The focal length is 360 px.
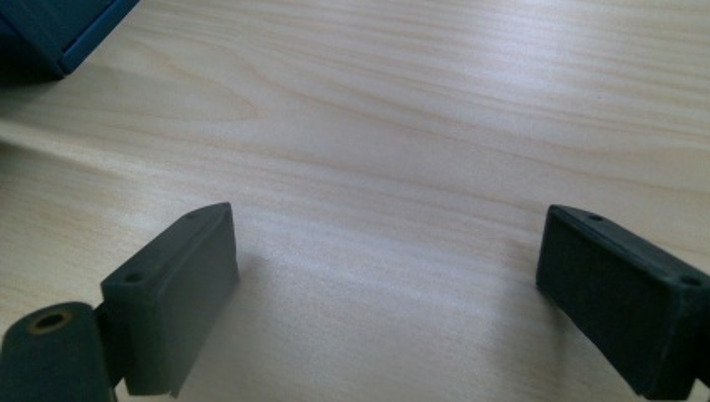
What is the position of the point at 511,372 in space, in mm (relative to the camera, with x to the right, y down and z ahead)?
(40, 44, 92)

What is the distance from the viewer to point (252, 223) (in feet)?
0.364

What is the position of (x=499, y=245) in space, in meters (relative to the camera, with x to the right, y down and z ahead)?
(0.044, 0.013, 0.108)

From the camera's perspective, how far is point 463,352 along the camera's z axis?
3.71 inches

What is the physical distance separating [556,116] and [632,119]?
0.089 ft

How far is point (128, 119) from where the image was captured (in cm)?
13.0

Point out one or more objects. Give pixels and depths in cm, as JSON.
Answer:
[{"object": "rack", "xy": [57, 29], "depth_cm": 13.2}]

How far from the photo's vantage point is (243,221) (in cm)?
11.1

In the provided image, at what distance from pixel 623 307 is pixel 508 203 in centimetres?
5.2

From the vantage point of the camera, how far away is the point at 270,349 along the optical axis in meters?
0.094

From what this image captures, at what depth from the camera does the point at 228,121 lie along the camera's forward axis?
129 mm

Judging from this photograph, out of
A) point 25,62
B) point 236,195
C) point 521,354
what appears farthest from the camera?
point 25,62

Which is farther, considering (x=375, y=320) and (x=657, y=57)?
(x=657, y=57)

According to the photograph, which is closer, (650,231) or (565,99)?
(650,231)

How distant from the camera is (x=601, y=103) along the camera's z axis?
0.133 m

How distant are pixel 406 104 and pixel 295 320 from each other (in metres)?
0.084

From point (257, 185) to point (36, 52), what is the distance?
0.315 feet

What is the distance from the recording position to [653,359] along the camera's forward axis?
61mm
